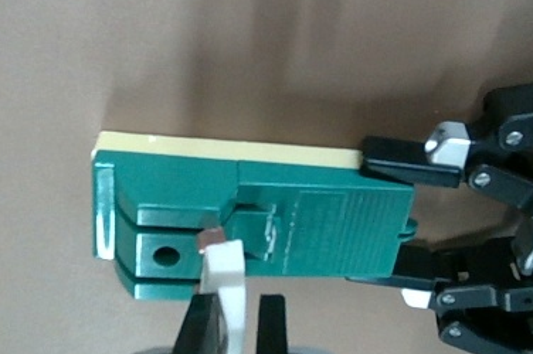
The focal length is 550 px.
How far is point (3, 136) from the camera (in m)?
0.206
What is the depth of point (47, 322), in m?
0.249
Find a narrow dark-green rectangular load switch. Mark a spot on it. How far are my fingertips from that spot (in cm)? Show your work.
Where the fingertips would meet: at (239, 333), depth ≈ 16.4 cm
Narrow dark-green rectangular load switch: at (308, 215), depth ≈ 20.1 cm
Forward = object depth - fingertip depth = 20.1 - 16.4 = 3.7 cm
Right of the fingertips ≈ 2.3 cm
Down from the fingertips ≈ -3.0 cm
Distance = sqrt(forward^2 + right^2 + down^2) = sqrt(3.7^2 + 2.3^2 + (-3.0)^2) = 5.3 cm
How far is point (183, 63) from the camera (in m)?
0.198
